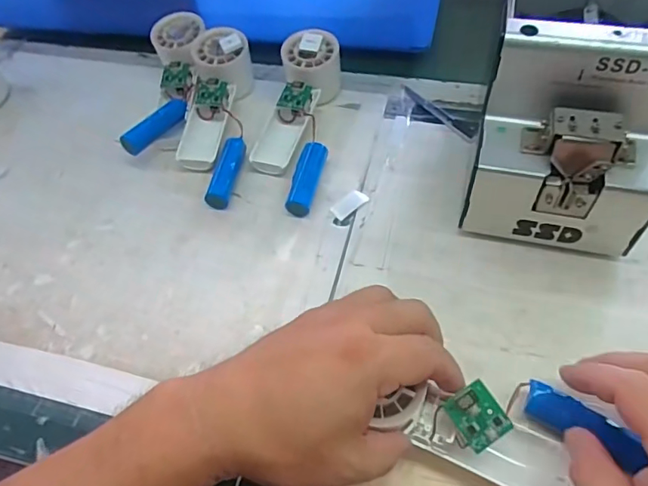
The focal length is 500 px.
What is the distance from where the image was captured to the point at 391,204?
438mm

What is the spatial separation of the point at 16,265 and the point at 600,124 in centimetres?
46.6

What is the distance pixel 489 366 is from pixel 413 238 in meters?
0.12

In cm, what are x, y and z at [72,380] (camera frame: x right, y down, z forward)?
(-18.3, 10.0, 36.4)

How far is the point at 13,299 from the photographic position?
0.41 meters

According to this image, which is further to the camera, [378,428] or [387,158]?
[387,158]

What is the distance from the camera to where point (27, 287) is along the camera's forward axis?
16.16 inches

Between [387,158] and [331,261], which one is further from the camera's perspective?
[387,158]

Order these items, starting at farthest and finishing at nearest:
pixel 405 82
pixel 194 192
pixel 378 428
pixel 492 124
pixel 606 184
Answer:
pixel 405 82, pixel 194 192, pixel 492 124, pixel 606 184, pixel 378 428

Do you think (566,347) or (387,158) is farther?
(387,158)

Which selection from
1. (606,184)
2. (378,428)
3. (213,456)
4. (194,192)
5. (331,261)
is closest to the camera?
(213,456)

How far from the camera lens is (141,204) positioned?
456mm

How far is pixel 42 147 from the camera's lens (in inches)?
19.84

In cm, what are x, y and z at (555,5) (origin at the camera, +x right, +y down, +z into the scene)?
(17.6, -18.0, 37.9)

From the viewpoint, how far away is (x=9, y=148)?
50.5 centimetres

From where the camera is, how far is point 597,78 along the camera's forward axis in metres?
0.33

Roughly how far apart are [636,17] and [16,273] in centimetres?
53.1

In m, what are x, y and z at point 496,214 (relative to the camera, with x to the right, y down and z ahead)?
(0.149, -0.024, 0.431)

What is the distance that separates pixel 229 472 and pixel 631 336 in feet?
0.94

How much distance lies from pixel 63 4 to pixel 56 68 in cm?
8.7

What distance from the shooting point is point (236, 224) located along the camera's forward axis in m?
0.44

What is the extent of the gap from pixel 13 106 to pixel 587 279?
0.59 metres

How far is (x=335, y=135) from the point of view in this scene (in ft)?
1.61
